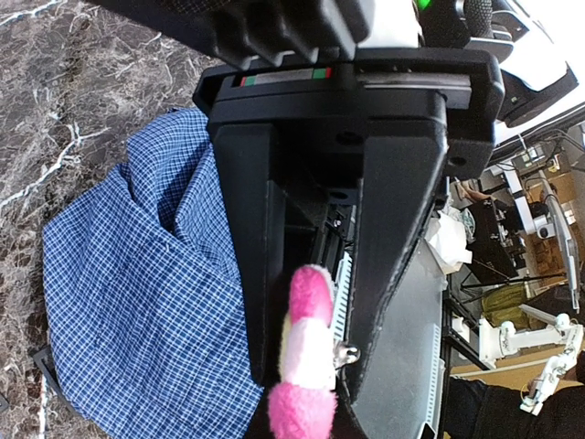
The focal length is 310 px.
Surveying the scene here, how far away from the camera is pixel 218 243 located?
0.38 meters

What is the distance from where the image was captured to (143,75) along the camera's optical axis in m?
0.40

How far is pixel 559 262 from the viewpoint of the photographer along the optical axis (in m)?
2.95

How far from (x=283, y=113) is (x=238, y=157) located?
0.74 inches

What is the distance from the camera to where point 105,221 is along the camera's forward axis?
0.25 meters

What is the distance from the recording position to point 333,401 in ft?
0.20

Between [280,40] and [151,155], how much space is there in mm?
270

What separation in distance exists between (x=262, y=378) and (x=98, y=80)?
43.1cm

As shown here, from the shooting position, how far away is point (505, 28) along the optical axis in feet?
0.44

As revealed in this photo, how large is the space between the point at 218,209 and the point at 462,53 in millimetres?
341

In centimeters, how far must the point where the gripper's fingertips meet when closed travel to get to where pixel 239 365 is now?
16.1

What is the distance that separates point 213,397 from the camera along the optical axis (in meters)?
0.22

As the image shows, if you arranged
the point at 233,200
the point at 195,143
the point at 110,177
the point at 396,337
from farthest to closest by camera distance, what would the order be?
1. the point at 396,337
2. the point at 195,143
3. the point at 110,177
4. the point at 233,200

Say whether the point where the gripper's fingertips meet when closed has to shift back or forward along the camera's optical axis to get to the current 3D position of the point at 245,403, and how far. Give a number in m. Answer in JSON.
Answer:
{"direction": "forward", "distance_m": 0.126}

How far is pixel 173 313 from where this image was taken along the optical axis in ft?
0.74

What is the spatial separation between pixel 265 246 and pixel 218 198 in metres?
0.31

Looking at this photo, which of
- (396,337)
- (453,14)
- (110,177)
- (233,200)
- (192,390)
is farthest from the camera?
(396,337)

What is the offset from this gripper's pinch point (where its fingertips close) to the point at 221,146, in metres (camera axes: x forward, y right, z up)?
(0.002, -0.023, 0.076)

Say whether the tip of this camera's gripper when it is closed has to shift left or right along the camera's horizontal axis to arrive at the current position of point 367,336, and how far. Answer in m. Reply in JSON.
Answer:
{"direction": "right", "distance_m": 0.019}

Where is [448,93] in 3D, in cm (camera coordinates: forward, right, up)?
(7.8, 4.6, 3.6)

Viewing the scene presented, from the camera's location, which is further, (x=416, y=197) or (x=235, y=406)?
(x=235, y=406)

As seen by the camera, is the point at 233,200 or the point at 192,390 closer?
the point at 233,200

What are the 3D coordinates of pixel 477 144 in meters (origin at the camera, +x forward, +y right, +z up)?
(0.084, 0.059, 0.023)

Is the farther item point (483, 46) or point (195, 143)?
point (195, 143)

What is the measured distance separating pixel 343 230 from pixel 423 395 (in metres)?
0.44

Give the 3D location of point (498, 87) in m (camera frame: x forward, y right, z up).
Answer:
(0.070, 0.060, 0.037)

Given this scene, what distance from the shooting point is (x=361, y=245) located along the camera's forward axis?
0.08m
